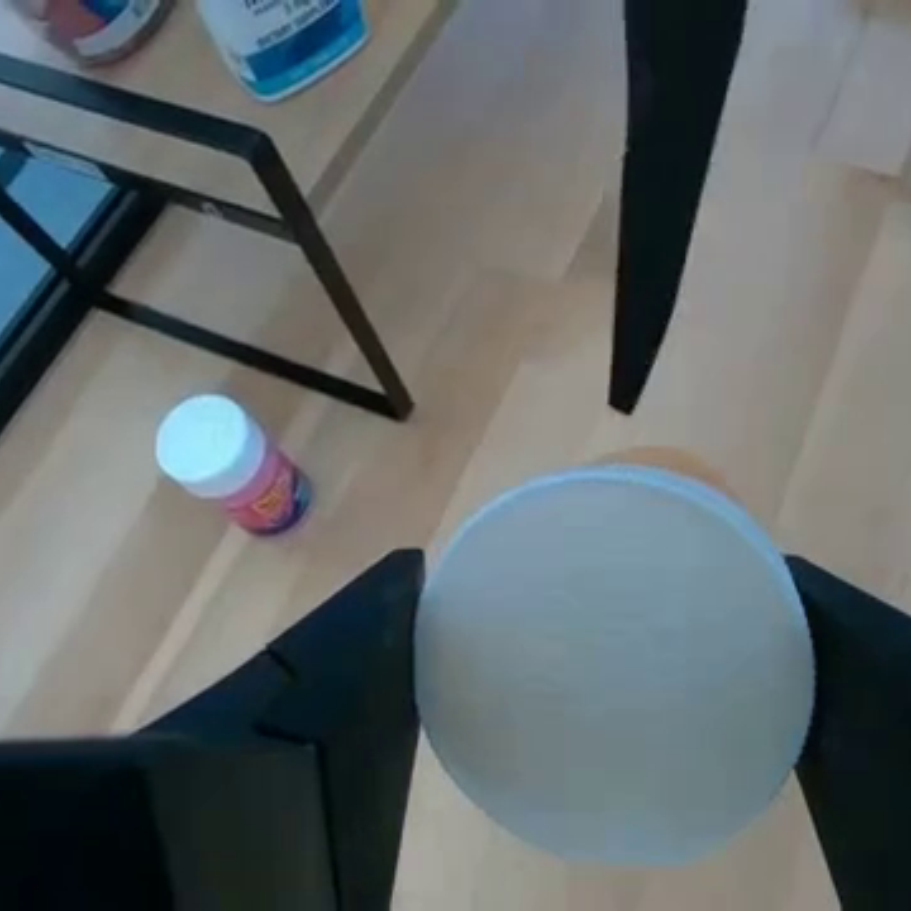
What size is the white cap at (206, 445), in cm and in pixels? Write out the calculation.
Physical size ≈ 4.1 cm
Opposite edges: (171, 412), (247, 482)
Size in pixels = √((247 - 171)² + (482 - 412)²) = 103 px
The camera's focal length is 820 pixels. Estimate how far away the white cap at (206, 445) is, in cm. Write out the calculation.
Distance = focal length · physical size / size in pixels = 820 · 4.1 / 103 = 32.6 cm
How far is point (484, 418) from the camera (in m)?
0.399
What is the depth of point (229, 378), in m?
0.423
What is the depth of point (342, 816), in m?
0.072
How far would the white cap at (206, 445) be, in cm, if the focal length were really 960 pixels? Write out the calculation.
Distance = focal length · physical size / size in pixels = 960 · 4.1 / 103 = 38.2 cm
